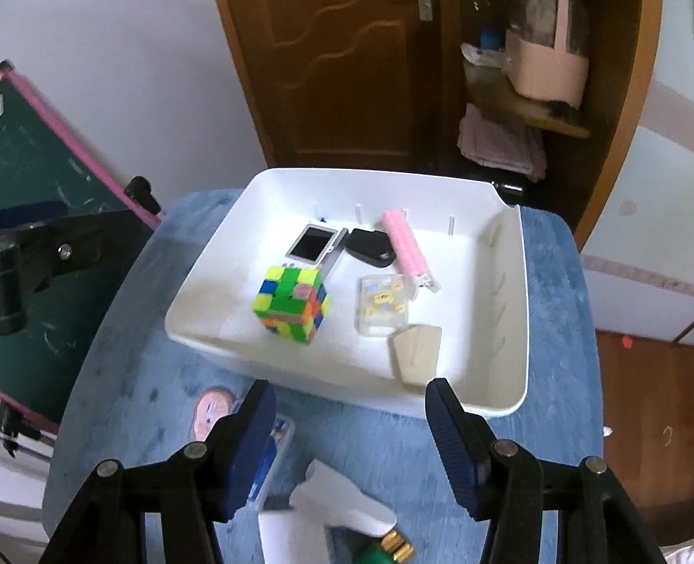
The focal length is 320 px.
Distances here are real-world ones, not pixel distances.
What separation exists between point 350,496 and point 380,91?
4.067 feet

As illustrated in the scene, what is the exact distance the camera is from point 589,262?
2.227ft

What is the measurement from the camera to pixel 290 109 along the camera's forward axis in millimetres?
1222

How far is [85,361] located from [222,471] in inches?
17.59

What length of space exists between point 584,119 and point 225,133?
1206 millimetres

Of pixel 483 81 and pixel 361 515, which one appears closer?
pixel 361 515

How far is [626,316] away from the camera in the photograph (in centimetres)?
77.6

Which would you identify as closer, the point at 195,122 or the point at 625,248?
the point at 625,248

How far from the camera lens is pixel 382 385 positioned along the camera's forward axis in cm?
27.9

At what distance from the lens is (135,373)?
319 millimetres

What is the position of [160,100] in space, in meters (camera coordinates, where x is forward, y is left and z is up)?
(0.771, 0.583, 0.580)

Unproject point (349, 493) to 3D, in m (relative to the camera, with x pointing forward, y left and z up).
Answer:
(0.211, -0.002, -0.163)

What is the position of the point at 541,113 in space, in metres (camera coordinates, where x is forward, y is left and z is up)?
(0.516, -0.401, 0.360)

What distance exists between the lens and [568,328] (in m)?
0.279

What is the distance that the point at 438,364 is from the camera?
0.931 feet

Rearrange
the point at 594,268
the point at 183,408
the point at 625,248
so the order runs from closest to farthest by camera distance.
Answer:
the point at 183,408, the point at 625,248, the point at 594,268

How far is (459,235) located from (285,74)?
44.35 inches

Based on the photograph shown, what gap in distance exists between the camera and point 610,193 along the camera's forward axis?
0.492 m

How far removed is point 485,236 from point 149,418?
43.5cm

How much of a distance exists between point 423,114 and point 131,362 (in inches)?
47.44

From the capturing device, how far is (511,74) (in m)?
0.583

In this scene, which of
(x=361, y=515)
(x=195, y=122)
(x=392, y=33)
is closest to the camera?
(x=361, y=515)

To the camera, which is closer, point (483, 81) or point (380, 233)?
point (380, 233)
